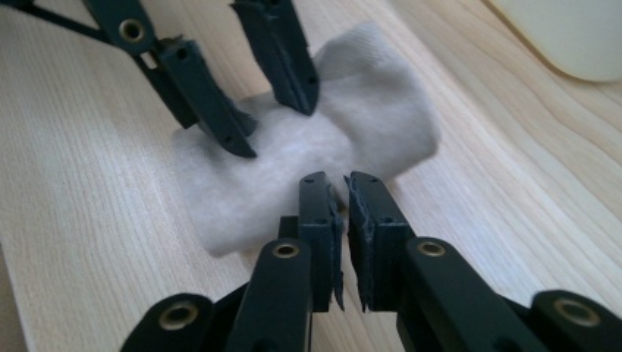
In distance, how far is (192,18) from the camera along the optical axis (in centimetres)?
16.1

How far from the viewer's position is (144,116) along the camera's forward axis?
0.143 metres

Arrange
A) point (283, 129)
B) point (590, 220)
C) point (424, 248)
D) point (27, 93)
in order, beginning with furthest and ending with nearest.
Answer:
point (27, 93) → point (590, 220) → point (283, 129) → point (424, 248)

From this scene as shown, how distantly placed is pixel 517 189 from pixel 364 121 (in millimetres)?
77

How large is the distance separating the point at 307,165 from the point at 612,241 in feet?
0.406

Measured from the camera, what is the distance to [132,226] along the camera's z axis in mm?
126

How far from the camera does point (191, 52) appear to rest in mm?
81

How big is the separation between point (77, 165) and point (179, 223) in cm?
5.4

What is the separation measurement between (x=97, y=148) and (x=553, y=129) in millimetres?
199

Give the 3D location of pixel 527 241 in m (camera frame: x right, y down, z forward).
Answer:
(0.084, 0.025, 0.122)

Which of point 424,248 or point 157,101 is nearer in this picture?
point 424,248

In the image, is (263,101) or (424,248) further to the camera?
(263,101)

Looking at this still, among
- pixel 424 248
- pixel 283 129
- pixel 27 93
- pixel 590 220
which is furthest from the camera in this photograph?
pixel 27 93

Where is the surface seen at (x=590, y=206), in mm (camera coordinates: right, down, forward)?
(112, 12, 126)

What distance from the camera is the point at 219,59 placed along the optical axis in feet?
0.498

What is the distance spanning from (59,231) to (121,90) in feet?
0.219

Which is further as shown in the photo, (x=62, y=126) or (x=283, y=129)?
(x=62, y=126)

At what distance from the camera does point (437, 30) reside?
0.156 metres

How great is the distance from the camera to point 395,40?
15.4 cm

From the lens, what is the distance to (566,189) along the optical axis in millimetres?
129

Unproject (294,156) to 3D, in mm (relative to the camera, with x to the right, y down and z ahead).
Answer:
(-5, -6, 96)

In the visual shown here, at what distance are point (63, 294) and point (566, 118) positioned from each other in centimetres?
21.8

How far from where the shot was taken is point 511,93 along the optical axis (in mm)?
144
